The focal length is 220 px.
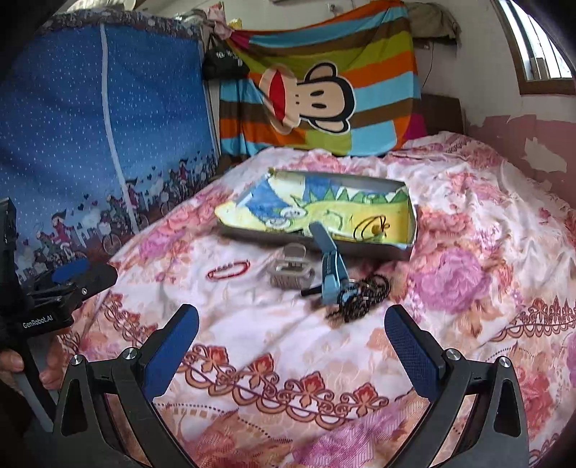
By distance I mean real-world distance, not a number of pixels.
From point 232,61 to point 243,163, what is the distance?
0.987m

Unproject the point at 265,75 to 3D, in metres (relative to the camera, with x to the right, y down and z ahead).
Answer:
(-0.184, -1.290, 1.339)

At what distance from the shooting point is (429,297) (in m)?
0.225

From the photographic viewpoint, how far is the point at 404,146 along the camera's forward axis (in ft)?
3.826

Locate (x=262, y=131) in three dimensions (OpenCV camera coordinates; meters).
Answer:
(-0.185, -0.758, 1.364)

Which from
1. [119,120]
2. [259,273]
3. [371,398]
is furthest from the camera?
[119,120]

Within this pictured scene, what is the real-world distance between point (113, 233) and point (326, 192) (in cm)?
88.7

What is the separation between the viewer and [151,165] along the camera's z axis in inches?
34.50

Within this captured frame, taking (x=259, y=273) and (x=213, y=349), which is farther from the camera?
(x=259, y=273)

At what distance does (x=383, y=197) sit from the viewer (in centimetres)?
44.7

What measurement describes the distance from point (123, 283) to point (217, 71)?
1.450m

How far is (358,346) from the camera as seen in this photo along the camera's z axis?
0.605ft

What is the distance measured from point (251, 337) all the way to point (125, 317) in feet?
0.684

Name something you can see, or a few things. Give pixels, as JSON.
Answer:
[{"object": "black beaded necklace", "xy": [363, 293]}]

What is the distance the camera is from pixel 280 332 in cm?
22.0

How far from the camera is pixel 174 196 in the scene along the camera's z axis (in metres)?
1.064

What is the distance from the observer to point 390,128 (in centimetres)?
115.9
